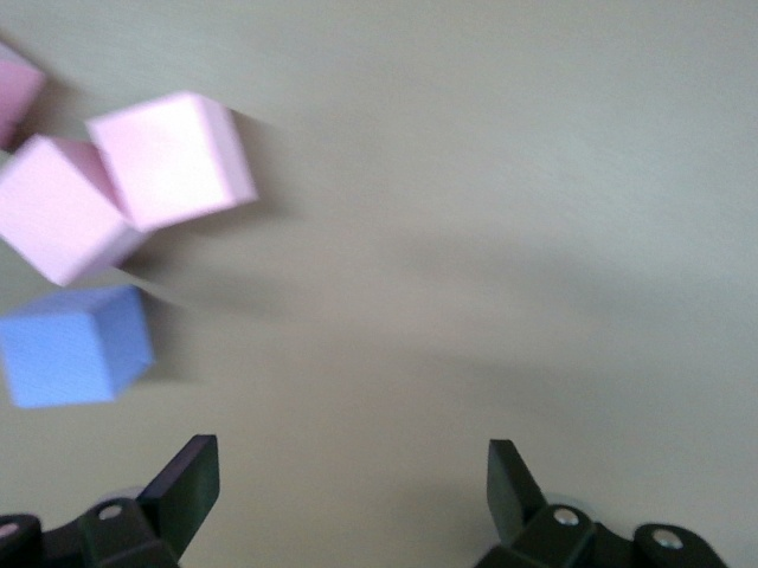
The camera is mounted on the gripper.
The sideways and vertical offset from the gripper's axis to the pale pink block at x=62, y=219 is 17.0 cm left and 9.3 cm up.
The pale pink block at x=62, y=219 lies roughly 21.8 cm from the fingertips.
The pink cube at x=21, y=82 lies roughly 30.7 cm from the fingertips.
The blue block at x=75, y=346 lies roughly 20.8 cm from the fingertips.
